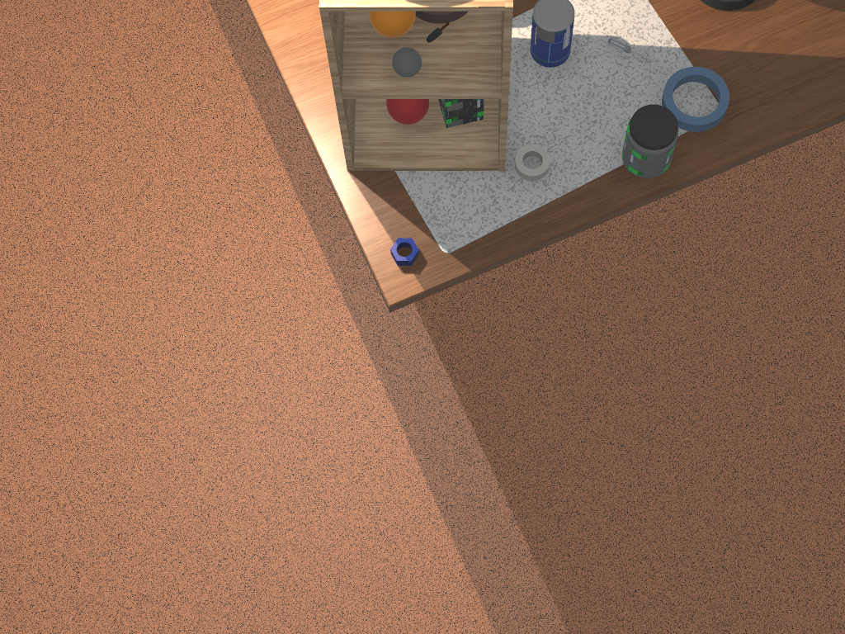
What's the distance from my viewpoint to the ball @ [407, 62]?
About 222 cm
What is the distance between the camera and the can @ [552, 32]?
About 243 cm
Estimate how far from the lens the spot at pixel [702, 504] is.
About 320 cm
